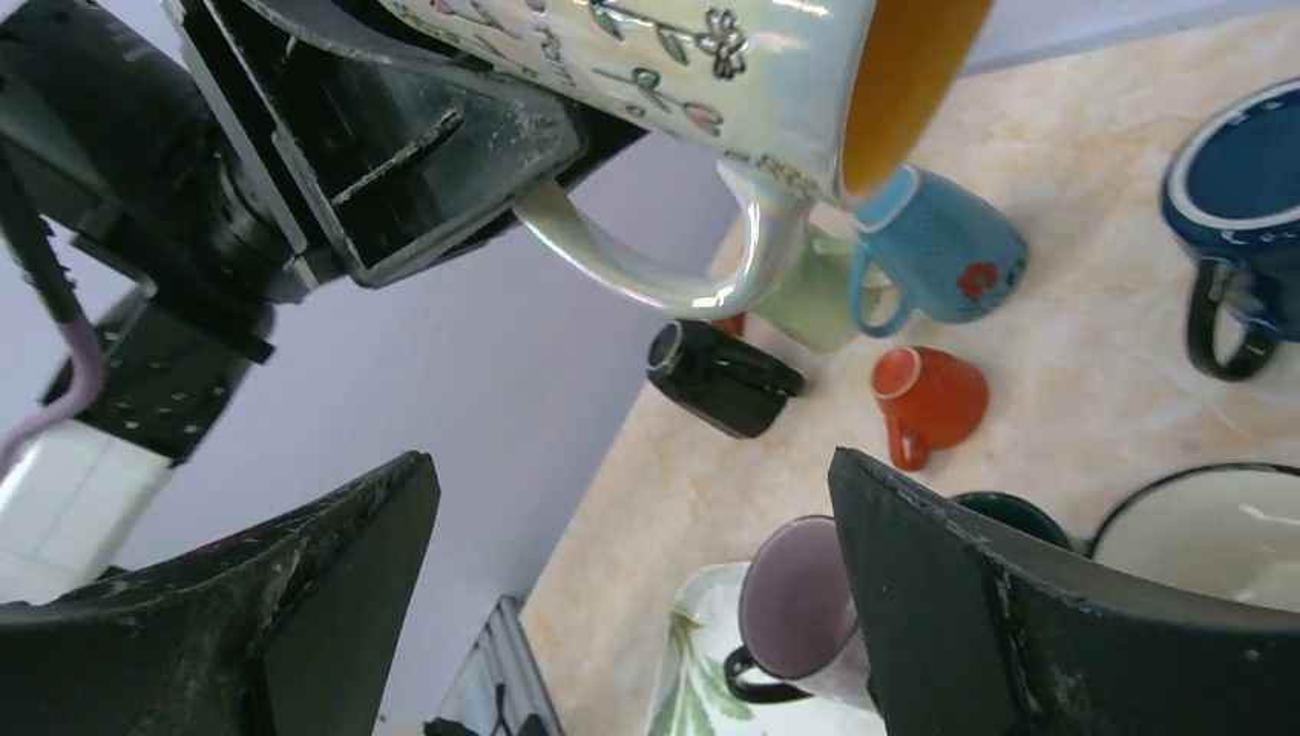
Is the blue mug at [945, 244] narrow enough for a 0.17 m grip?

yes

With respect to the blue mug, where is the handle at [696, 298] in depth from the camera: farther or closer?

closer

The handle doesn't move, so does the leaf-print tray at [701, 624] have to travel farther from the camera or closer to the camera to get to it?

closer

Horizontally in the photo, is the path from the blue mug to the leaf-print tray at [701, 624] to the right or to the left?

left

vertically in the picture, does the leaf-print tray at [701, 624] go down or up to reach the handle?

up

